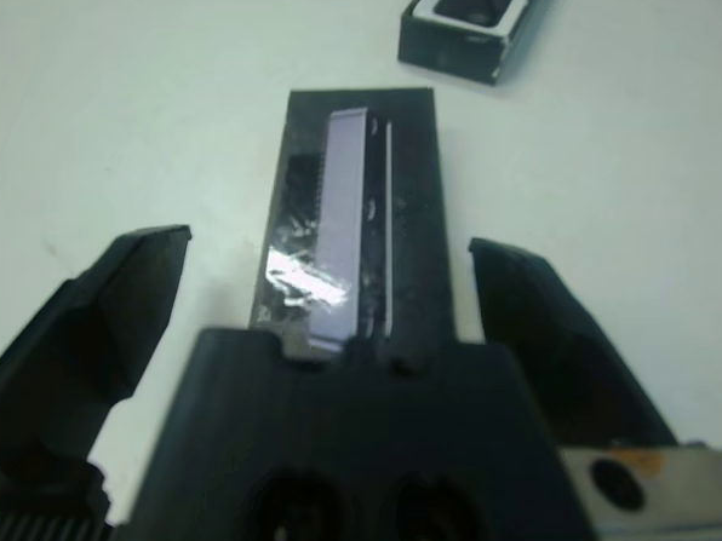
[request] What is the distance between the camera and the lid near (356,207)?
[reply] 107 mm
[request] What depth does the camera see point (190,328) at?
[reply] 118 mm
[request] What depth does the camera see point (435,263) at?
[reply] 100 mm
[request] What's the depth of point (341,297) in this frame?
[reply] 94 mm
[request] How far from the camera would you say point (265,170) is?
[reply] 149 mm
[request] How far apart, point to point, are point (202,136) and the lid near (356,207)?
[reply] 98 mm
[request] Taking depth into account, what's the distance between point (265,170) and point (190,328)?
[reply] 72 mm
[request] Is point (265,263) further away from the camera than point (202,136)?
[reply] No
